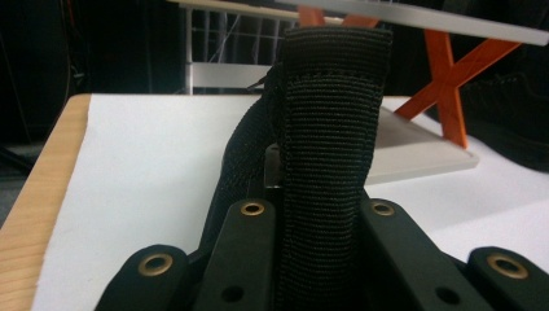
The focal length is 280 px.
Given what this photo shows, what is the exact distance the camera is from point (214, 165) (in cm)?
30.0

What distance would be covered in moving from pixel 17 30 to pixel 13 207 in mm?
1304

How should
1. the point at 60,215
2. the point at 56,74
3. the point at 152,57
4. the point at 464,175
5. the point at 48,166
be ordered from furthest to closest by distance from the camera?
the point at 152,57
the point at 56,74
the point at 464,175
the point at 48,166
the point at 60,215

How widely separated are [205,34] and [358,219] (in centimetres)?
212.1

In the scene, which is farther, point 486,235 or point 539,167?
point 539,167

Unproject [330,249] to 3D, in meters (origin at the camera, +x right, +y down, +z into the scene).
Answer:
(0.015, 0.025, 0.076)

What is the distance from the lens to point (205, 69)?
1.766 m

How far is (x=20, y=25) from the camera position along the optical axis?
1.109m

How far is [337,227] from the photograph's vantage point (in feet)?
0.249

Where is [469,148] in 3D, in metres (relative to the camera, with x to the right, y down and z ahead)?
(0.314, -0.012, 0.450)

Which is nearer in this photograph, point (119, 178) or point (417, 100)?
point (119, 178)

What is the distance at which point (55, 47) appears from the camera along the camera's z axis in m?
1.203

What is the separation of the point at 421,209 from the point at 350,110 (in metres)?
0.251

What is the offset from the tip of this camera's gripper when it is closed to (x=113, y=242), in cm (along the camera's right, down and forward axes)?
(-12.2, 5.3, 8.1)

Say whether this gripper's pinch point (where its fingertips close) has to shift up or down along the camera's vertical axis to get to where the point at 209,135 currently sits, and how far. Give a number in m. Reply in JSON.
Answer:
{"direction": "up", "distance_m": 0.034}

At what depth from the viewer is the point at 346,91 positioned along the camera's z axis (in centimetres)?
7.3

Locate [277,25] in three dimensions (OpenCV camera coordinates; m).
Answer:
(0.024, -1.009, 2.166)

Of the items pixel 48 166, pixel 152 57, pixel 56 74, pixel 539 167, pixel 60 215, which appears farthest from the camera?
pixel 152 57

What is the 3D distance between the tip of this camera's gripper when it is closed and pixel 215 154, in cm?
22.1

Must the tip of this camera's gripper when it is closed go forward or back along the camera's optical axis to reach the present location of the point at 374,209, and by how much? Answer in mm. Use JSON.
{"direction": "back", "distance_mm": 34}

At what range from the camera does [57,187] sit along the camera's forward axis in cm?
26.3

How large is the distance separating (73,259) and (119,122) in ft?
0.732

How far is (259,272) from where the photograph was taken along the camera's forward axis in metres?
0.055

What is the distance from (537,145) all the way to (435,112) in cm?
19.0

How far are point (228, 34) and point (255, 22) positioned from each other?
0.798ft

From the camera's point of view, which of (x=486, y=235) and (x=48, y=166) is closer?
(x=486, y=235)

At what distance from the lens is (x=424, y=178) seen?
0.340m
